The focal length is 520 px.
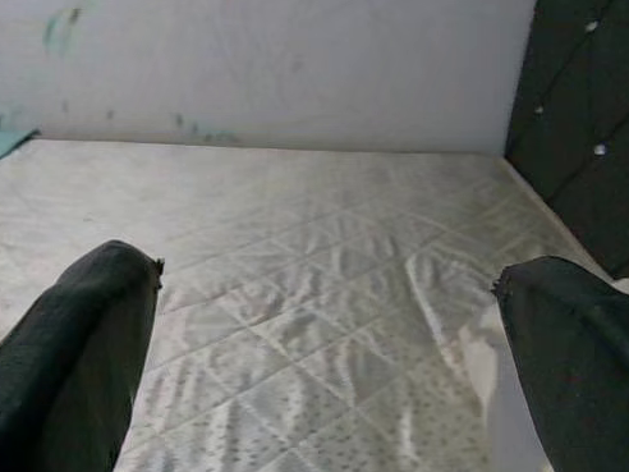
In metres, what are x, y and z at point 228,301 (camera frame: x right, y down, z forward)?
(-0.131, 0.099, 0.780)

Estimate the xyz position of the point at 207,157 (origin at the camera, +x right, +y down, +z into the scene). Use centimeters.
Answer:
(-26.7, -19.3, 129.1)

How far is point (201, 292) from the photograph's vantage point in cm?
79.6

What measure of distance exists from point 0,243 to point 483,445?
0.84m

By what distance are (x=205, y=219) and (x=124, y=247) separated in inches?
36.80

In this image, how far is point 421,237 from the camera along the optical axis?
3.220 ft

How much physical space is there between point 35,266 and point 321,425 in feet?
1.84

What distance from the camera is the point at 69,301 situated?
0.229 ft

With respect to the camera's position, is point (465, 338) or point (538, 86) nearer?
point (465, 338)

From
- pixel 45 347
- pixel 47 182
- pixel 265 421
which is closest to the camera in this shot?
pixel 45 347

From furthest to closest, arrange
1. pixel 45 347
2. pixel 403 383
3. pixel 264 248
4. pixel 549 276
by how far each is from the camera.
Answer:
pixel 264 248, pixel 403 383, pixel 549 276, pixel 45 347

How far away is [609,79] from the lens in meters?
0.91

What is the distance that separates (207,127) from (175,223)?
0.47m

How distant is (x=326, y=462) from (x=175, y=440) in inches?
6.50

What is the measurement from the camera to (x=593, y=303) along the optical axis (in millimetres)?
79

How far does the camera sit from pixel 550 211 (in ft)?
3.52

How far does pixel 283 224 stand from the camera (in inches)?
39.38

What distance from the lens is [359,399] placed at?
62.5 cm

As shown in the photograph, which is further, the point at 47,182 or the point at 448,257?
the point at 47,182

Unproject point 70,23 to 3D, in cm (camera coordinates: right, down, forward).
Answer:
(-60.7, -52.8, 127.8)

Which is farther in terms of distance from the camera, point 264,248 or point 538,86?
point 538,86

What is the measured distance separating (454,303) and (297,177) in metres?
0.53

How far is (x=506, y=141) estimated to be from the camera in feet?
4.37
